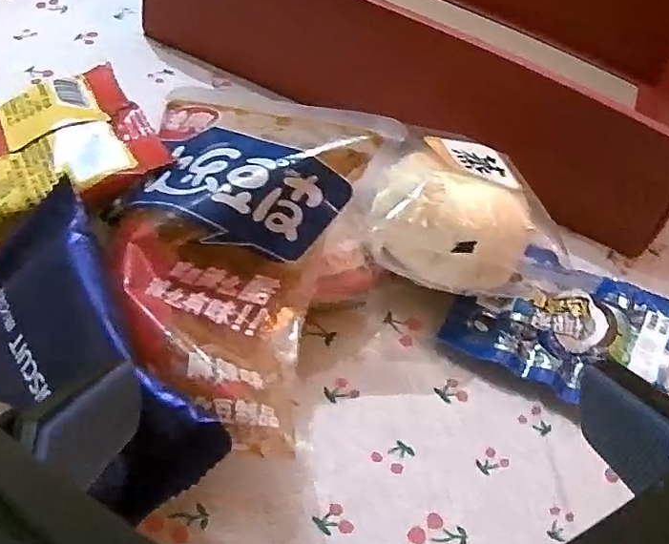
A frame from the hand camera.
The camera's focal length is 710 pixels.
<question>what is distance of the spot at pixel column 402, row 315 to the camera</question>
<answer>about 26.8 cm</answer>
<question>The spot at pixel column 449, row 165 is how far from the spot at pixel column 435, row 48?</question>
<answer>about 6.8 cm</answer>
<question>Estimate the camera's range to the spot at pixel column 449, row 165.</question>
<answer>about 24.2 cm</answer>
